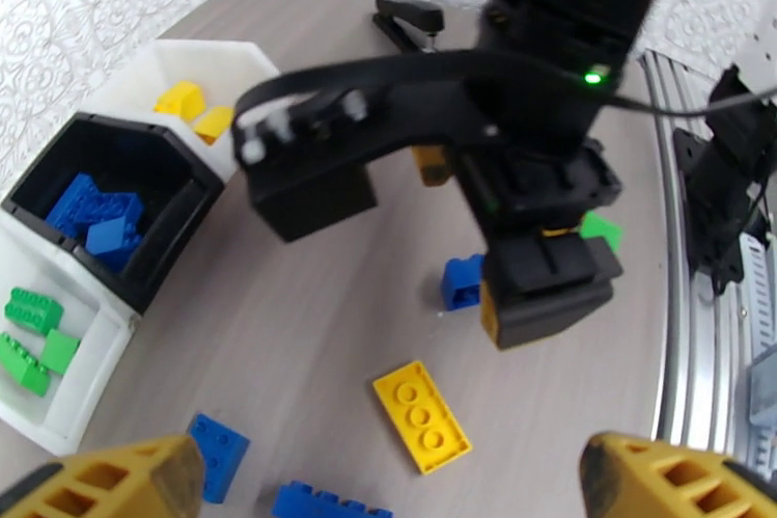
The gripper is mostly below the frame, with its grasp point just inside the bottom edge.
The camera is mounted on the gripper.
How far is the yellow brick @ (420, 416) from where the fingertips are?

Around 16.0 centimetres, I'd say.

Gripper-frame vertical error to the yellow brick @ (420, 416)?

Move the gripper 11.0 centimetres down.

